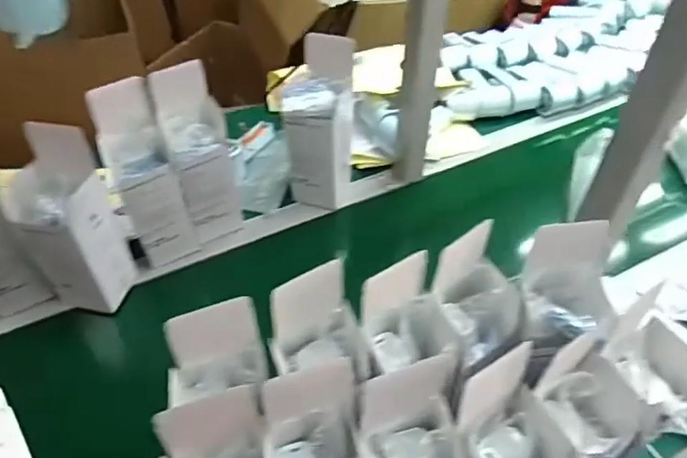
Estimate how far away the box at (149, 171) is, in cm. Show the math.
Edge pixels: (110, 83), (171, 261)
True size ≈ 24.9 cm
Apparent size = √((171 − 110)² + (261 − 83)²) = 188 px
Focal length ≈ 550 px
Depth = focal length × true size / apparent size = 550 × 24.9 / 188 = 72.8 cm
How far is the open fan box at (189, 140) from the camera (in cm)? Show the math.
Edge pixels: (172, 66), (230, 233)
True size ≈ 24.1 cm
Apparent size = √((230 − 172)² + (233 − 66)²) = 177 px
Depth = focal length × true size / apparent size = 550 × 24.1 / 177 = 74.9 cm
